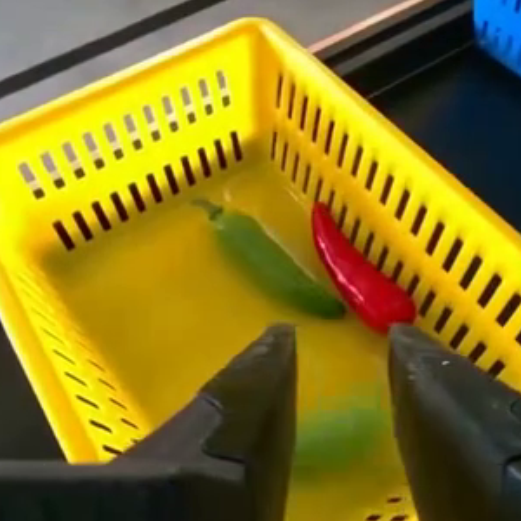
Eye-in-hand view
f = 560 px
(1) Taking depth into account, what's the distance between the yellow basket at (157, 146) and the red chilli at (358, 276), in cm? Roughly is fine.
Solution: 8 cm or so.
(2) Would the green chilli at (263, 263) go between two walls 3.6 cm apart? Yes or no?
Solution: yes
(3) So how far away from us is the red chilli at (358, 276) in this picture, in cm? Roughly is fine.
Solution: Around 18 cm.
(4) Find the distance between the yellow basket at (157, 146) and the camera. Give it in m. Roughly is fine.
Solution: Its depth is about 0.20 m.
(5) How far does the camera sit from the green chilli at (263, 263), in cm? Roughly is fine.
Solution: The camera is 19 cm from the green chilli at (263, 263).
